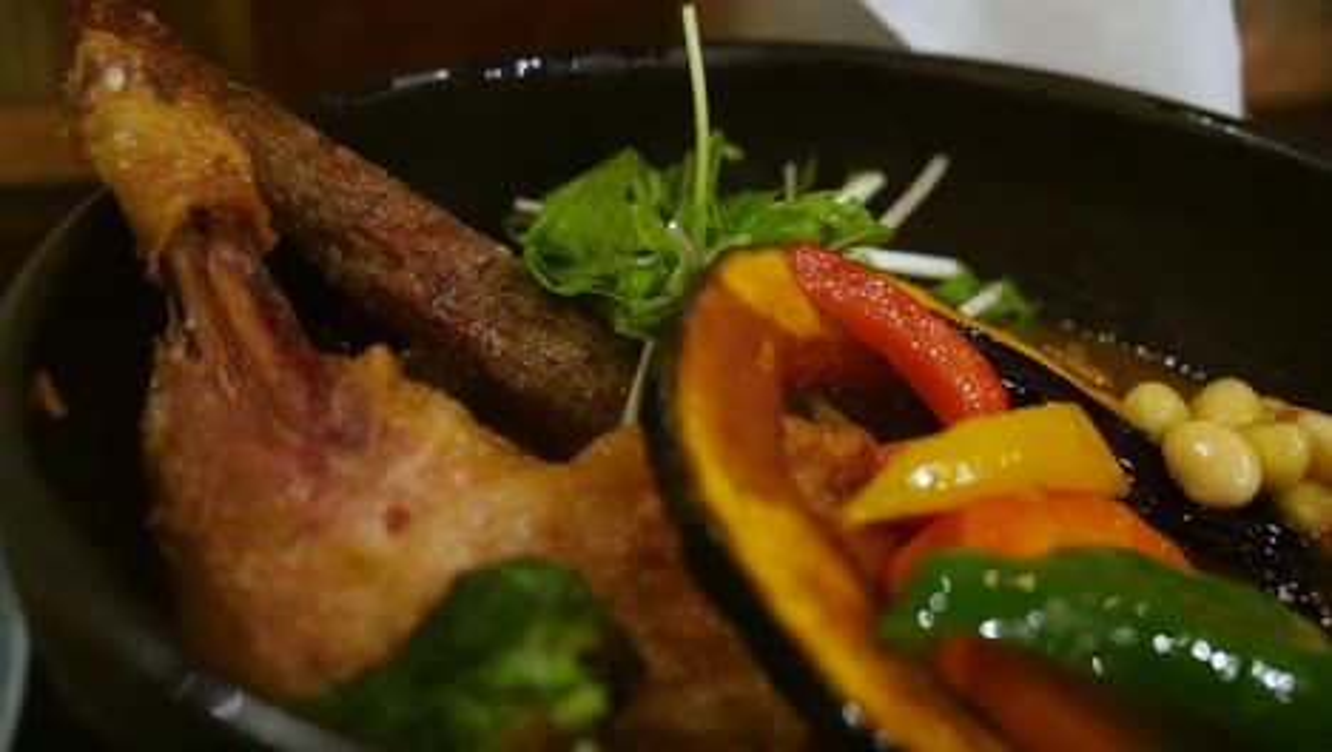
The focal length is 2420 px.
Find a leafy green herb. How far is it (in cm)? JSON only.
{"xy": [641, 243], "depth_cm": 35.0}
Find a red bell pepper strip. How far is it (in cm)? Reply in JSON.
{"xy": [903, 334], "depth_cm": 30.9}
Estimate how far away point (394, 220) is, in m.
0.335
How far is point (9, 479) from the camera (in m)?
0.277
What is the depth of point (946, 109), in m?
0.398
